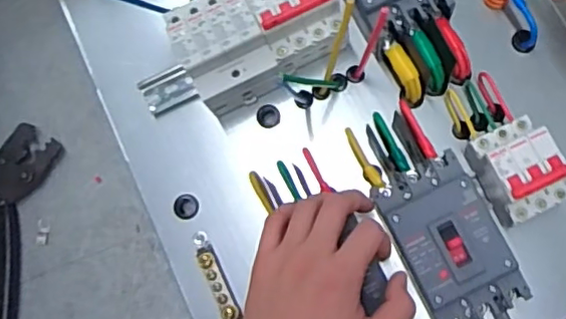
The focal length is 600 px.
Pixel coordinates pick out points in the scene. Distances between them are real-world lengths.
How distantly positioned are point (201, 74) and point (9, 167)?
0.203 metres

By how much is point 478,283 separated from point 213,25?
11.67 inches

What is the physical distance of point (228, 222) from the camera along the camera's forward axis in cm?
54.6

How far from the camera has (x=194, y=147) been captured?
0.560m

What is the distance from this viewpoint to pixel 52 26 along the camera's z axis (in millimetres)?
609

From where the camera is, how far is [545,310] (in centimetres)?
49.3

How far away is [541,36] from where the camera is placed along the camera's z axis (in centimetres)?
53.9

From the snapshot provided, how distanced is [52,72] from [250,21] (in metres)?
0.218

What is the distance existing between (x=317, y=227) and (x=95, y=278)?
0.232m

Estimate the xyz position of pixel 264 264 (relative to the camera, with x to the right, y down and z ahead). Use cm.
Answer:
(-1.1, 7.7, 44.7)

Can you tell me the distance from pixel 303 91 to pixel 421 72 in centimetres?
11.1

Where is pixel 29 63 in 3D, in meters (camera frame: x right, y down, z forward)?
(-0.241, -0.094, 0.604)

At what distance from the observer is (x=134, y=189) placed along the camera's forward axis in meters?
0.559

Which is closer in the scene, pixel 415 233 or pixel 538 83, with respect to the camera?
pixel 415 233

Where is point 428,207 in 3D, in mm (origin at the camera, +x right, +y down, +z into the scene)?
(115, 37, 457)

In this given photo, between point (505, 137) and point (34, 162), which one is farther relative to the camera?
point (34, 162)

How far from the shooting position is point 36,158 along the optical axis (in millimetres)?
574

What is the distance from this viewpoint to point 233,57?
51.1cm

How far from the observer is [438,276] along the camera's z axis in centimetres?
44.7

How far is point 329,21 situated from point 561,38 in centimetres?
22.2
